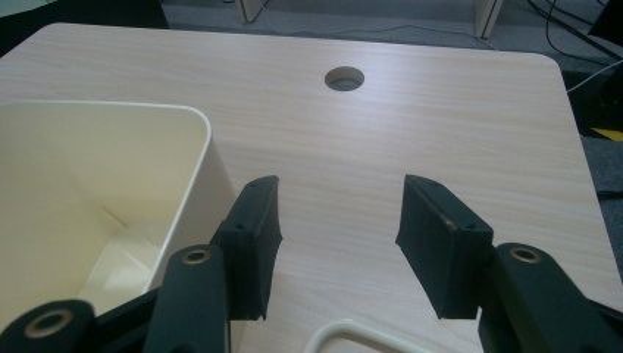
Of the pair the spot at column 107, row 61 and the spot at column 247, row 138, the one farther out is the spot at column 107, row 61.
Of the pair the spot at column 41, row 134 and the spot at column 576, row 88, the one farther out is the spot at column 576, row 88.
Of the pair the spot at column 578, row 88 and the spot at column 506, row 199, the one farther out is the spot at column 578, row 88.
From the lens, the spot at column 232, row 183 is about 32.2 cm away.
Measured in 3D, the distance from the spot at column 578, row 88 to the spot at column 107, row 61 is 152.7 cm.
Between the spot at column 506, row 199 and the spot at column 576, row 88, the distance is 130.5 cm.
